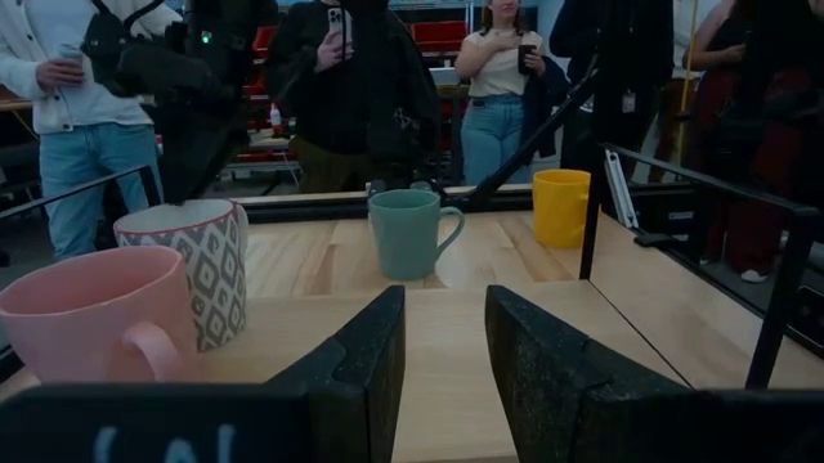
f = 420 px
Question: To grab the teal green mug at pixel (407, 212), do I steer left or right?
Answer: Pretty sure it's left.

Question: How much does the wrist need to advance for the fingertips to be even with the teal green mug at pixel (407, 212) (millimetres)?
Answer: 369mm from the fingertips.

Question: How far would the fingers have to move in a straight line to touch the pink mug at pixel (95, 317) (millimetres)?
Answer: Estimated at 203mm.

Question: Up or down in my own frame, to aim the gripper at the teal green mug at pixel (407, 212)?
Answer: Shift down.

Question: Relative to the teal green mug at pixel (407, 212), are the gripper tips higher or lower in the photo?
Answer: In the photo, the gripper tips appear lower than the teal green mug at pixel (407, 212).

